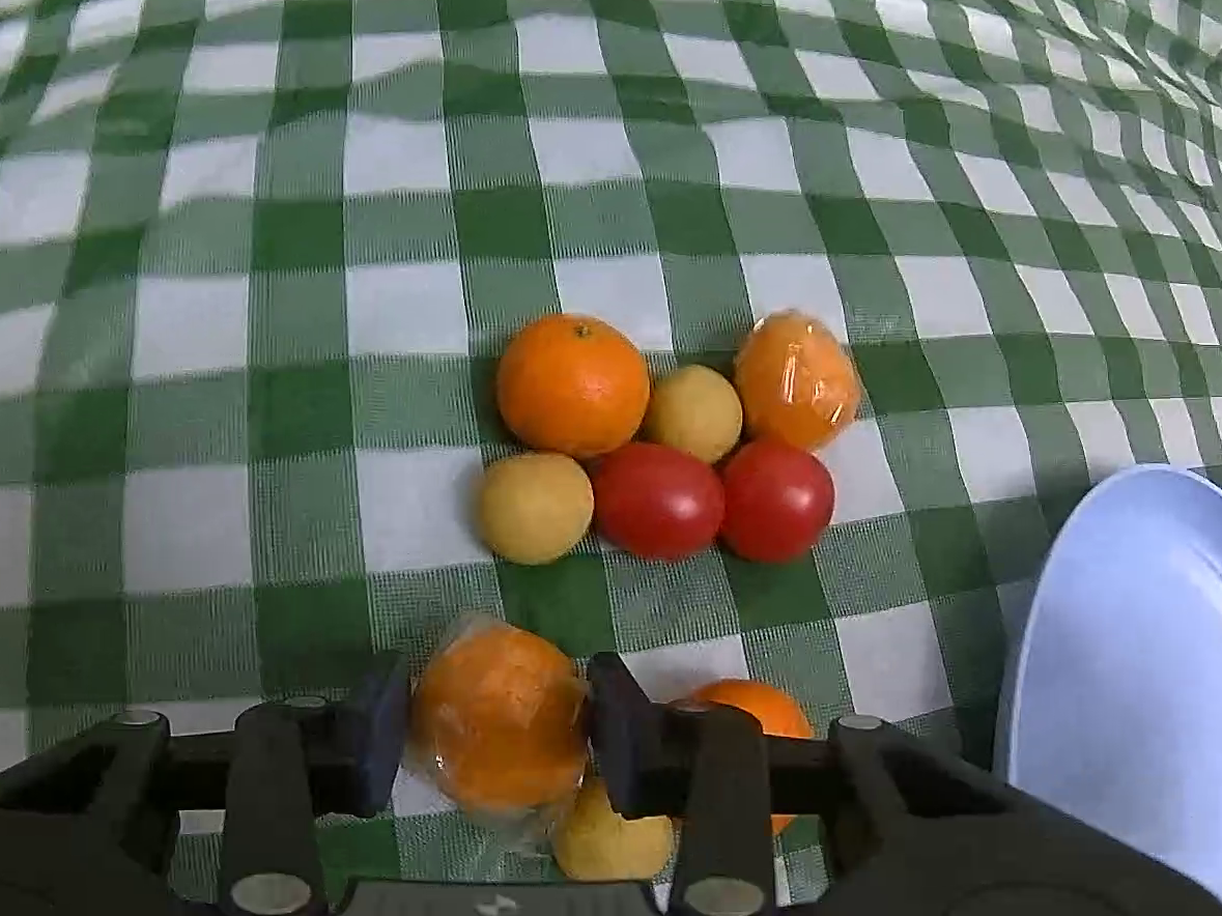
- open gripper how much for the yellow fruit at pixel <532, 499>?
Options: 1.1 inches | 2.0 inches | 3.8 inches | 7.1 inches
- 1.1 inches
- What distance is the yellow fruit at pixel <532, 499> from the camera at?
Options: 7.2 inches | 11.3 inches | 4.6 inches | 17.6 inches
- 7.2 inches
- How far is the yellow fruit at pixel <532, 499> away from the green-and-white checked cloth at pixel <284, 97>?
Options: 6.7 inches | 3.3 inches | 4.7 inches
- 6.7 inches
